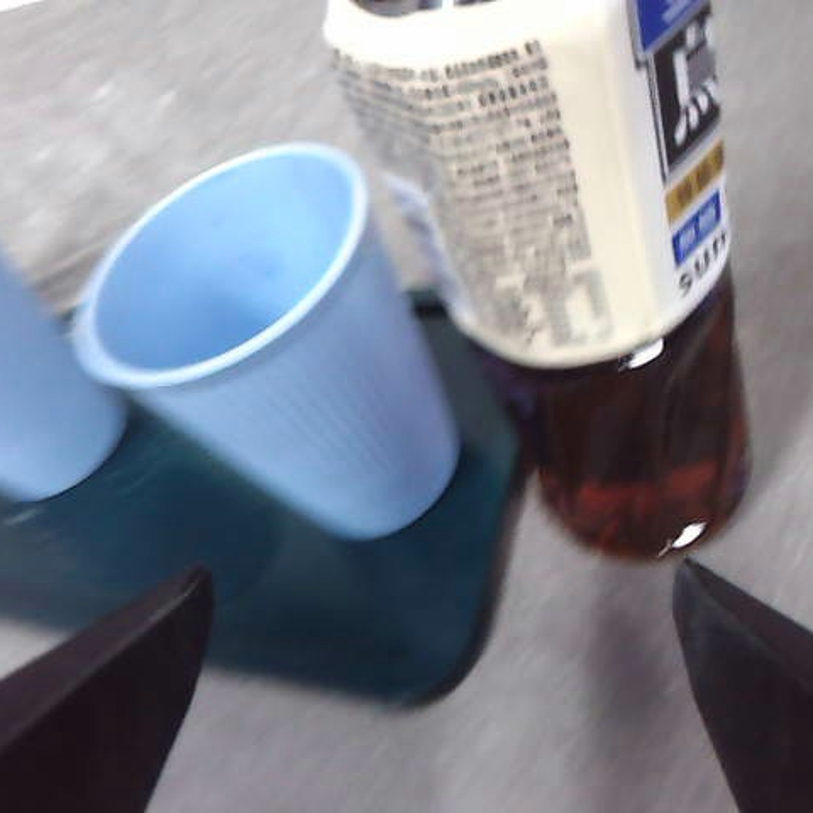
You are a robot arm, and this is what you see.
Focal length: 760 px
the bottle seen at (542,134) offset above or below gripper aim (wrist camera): Up 2.7 inches.
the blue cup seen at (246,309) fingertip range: 6.2 inches.
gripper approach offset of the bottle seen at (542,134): 0.7 inches.
